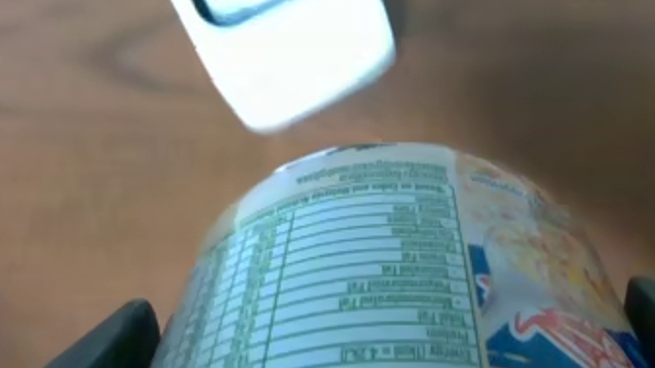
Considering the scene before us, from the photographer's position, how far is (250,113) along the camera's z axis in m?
0.316

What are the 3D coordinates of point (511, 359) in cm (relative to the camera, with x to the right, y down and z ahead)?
(1.8, 1.7, 6.3)

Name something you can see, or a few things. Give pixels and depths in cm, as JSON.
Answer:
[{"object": "round container", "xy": [385, 304], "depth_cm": 6.8}]

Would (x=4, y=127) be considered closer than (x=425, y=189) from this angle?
No

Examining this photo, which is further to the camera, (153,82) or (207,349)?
(153,82)

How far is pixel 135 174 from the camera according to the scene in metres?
0.350

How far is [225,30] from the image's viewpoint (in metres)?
0.288

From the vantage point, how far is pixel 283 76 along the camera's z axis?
29.8 cm

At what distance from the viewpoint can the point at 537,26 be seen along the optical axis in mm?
328

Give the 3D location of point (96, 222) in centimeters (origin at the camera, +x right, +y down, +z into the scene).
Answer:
(-12.1, 2.0, 34.7)

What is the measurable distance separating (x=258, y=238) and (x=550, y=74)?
0.274 m

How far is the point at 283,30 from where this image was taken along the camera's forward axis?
0.285m

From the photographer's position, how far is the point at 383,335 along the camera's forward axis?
0.065 metres

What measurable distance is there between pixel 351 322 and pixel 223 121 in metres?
0.292

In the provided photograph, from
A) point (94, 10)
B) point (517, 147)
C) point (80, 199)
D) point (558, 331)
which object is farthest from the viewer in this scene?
point (94, 10)

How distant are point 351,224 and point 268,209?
1.4cm

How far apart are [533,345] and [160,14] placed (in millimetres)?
354

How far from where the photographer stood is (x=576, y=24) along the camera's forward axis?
0.323 meters
